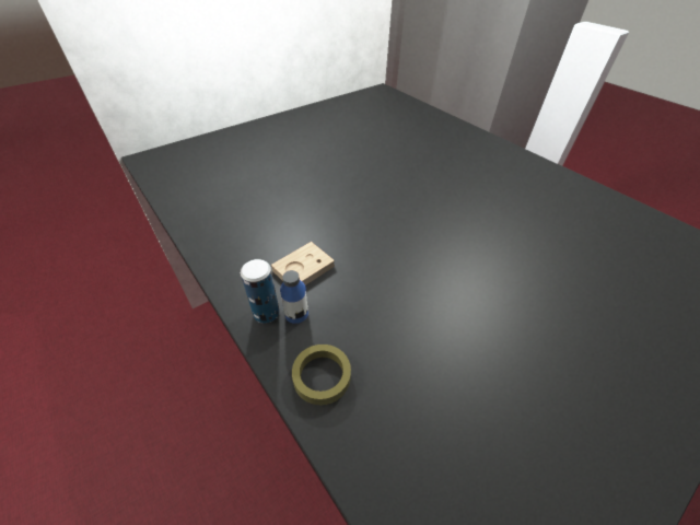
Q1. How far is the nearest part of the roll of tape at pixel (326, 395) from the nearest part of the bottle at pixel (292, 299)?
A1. roughly 0.074m

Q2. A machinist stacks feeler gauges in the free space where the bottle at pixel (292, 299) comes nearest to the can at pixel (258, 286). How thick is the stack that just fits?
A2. roughly 0.011m

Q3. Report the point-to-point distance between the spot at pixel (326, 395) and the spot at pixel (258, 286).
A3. roughly 0.219m

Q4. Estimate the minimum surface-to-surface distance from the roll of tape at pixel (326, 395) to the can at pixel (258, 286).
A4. roughly 0.104m

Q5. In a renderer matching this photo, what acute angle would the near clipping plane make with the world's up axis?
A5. roughly 46 degrees

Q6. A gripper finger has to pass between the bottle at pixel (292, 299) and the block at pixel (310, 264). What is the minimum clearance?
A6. roughly 0.033m

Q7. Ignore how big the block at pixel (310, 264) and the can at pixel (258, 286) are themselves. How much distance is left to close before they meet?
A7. roughly 0.049m

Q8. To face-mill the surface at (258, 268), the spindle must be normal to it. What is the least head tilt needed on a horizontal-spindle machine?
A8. roughly 90 degrees

